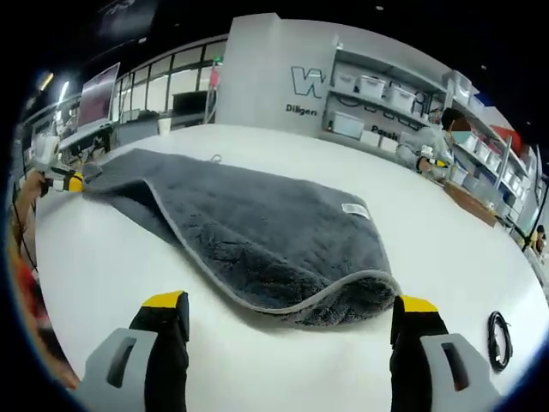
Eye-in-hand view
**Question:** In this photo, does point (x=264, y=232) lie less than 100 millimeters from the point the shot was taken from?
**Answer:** no

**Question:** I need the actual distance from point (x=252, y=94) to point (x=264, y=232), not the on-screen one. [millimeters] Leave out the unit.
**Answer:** 2832

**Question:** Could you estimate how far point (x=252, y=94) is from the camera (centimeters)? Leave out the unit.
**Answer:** 231.8

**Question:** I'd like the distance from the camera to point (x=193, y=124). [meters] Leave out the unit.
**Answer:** 2.323

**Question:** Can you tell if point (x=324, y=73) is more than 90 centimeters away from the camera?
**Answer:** yes

